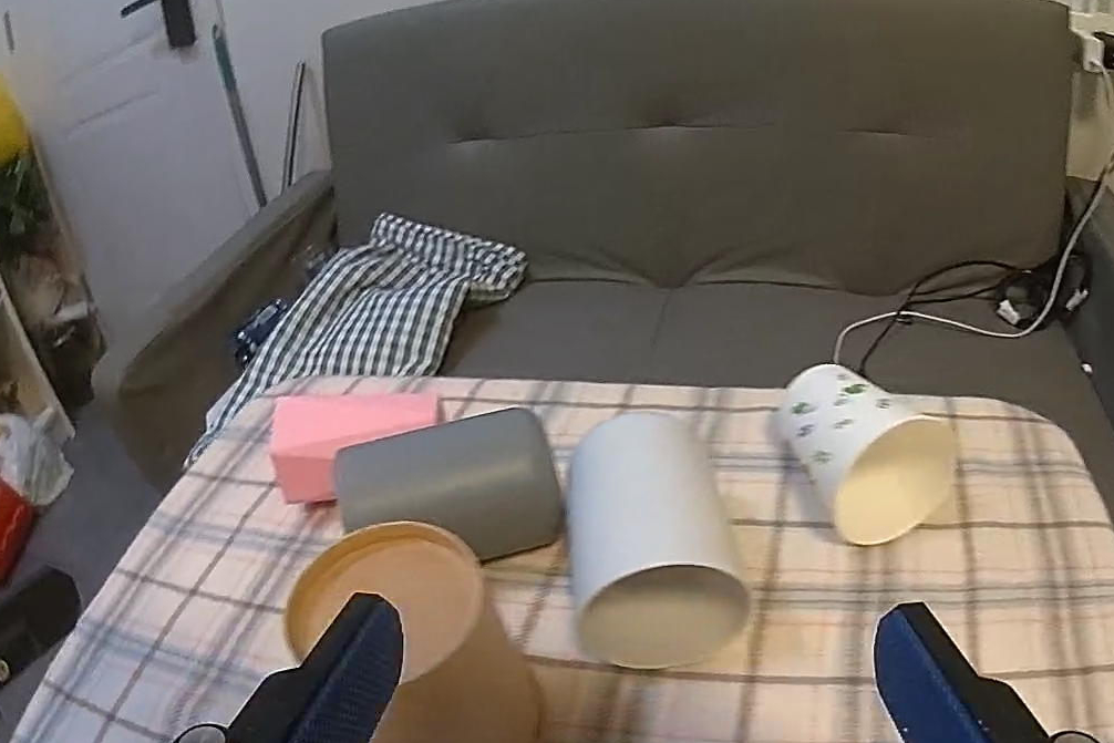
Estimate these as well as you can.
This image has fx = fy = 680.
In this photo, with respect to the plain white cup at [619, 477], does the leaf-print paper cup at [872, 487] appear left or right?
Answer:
right
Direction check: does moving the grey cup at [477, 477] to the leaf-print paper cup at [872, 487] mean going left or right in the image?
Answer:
right
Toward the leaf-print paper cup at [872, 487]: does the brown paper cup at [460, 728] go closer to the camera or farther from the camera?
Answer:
farther
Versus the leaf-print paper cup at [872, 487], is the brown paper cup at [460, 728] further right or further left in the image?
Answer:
left
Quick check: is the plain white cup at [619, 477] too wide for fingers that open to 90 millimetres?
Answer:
no
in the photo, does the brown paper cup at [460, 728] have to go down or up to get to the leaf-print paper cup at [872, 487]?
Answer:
up
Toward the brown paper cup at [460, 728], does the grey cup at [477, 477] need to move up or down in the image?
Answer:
down
